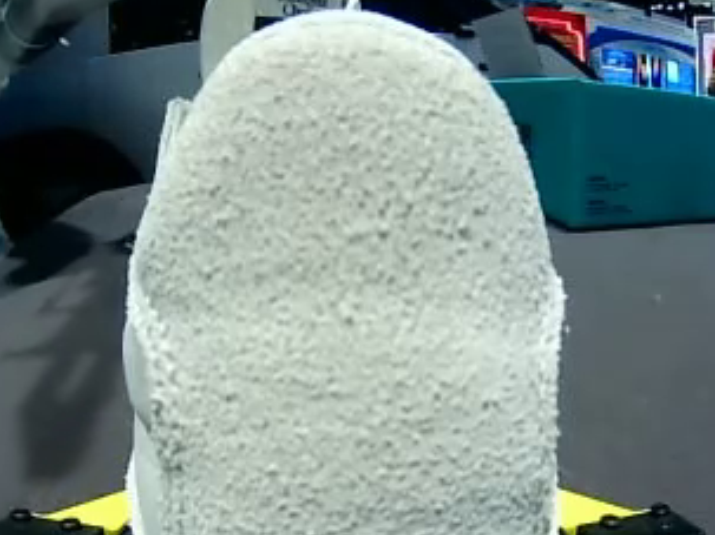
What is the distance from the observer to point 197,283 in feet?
0.203

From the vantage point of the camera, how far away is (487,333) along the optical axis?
6.3cm

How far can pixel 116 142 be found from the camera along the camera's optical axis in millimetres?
2343

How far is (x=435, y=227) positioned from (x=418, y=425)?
0.082 feet

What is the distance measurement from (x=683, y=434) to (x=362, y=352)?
174 millimetres

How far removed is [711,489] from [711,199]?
0.449 m

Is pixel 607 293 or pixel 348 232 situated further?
pixel 607 293

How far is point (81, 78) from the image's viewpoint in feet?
7.246

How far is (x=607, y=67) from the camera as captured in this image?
5301mm

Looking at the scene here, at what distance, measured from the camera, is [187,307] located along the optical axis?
6.2cm

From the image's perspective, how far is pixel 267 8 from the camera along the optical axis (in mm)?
163

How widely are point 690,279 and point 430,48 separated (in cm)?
34.5

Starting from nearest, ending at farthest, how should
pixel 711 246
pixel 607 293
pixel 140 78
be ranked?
1. pixel 607 293
2. pixel 711 246
3. pixel 140 78

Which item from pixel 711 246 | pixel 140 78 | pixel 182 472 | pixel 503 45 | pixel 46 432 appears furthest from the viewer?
pixel 140 78

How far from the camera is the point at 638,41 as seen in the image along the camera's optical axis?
5.267 meters

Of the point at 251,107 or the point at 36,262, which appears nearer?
the point at 251,107

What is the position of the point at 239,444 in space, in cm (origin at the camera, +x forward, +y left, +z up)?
(5.9, 1.5, -2.2)

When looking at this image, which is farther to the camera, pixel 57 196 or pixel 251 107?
pixel 57 196

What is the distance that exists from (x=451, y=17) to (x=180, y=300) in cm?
293.7

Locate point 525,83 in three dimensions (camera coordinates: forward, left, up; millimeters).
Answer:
(472, -172, 191)

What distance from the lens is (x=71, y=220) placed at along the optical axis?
0.669m

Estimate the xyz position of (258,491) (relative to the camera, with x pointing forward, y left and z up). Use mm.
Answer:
(58, 12, -28)

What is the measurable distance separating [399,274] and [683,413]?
7.21 inches
